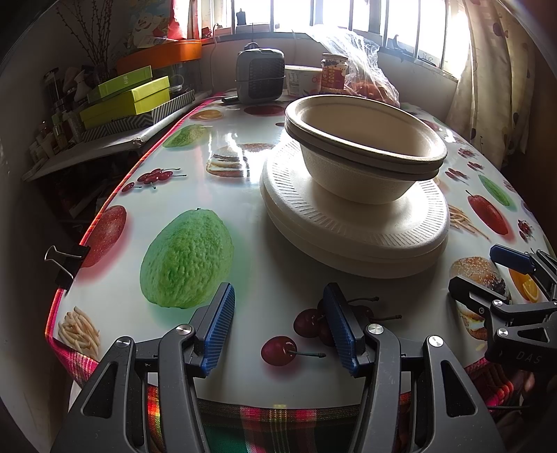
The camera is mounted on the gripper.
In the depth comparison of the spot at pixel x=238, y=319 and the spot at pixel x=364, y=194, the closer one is the spot at pixel x=238, y=319.
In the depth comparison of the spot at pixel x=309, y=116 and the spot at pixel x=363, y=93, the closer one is the spot at pixel x=309, y=116.
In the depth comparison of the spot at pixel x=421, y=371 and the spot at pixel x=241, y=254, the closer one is the spot at pixel x=421, y=371.
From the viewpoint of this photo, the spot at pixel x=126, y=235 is sixteen centimetres away.
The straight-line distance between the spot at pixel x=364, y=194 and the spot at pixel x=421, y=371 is twelve centimetres.
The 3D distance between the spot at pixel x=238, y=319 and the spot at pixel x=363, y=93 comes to fifty-eight centimetres.
